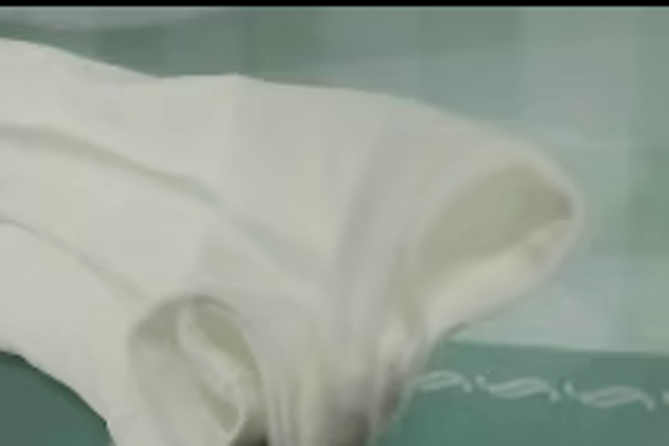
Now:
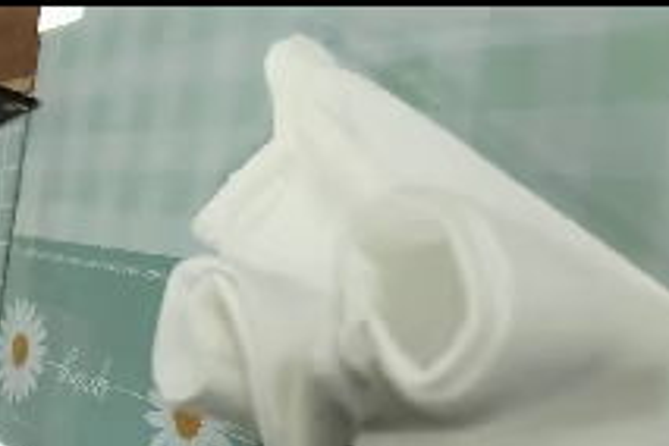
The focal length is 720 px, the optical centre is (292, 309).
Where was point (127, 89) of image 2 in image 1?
out of view
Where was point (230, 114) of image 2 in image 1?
out of view
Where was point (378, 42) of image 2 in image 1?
out of view
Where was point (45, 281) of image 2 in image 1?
out of view
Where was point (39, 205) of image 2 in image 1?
out of view
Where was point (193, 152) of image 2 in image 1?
out of view
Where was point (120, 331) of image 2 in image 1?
out of view
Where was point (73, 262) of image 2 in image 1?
out of view
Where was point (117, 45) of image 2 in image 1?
out of view
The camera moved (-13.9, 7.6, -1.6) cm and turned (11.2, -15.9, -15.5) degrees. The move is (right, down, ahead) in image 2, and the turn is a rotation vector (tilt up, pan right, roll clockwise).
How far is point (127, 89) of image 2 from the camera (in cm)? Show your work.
Same point in image 1: out of view, so can't triangulate
Estimated depth: about 75.2 cm
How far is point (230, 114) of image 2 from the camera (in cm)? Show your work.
Same point in image 1: out of view, so can't triangulate
Estimated depth: about 63.2 cm
